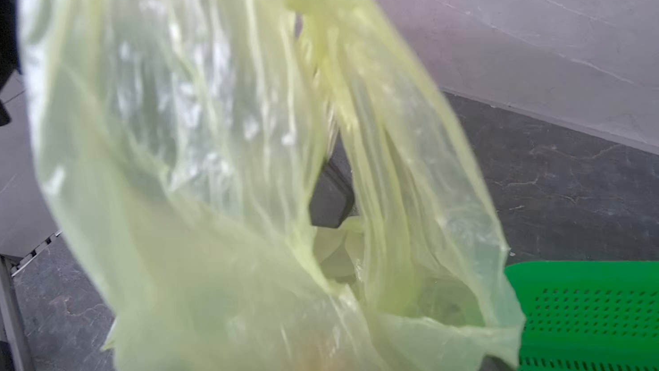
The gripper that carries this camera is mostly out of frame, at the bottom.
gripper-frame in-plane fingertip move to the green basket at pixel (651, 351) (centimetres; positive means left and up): [-27.3, -13.9]
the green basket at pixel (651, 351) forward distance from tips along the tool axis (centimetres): 11.8
